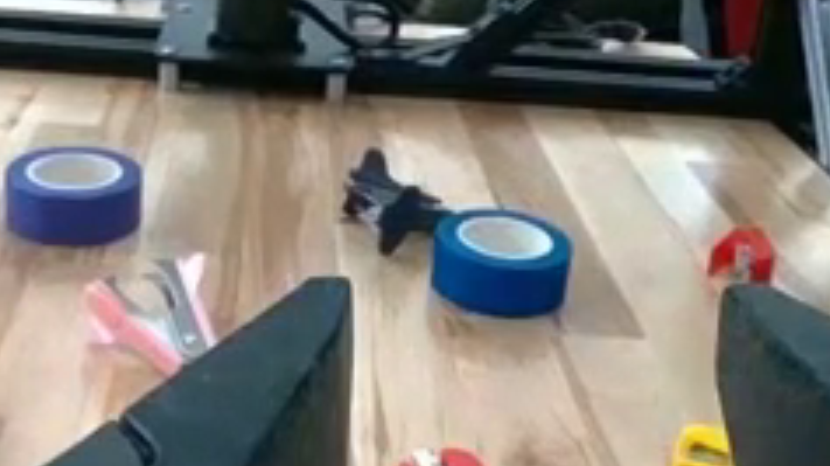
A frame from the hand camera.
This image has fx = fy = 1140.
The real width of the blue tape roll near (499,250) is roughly 5.8 cm.
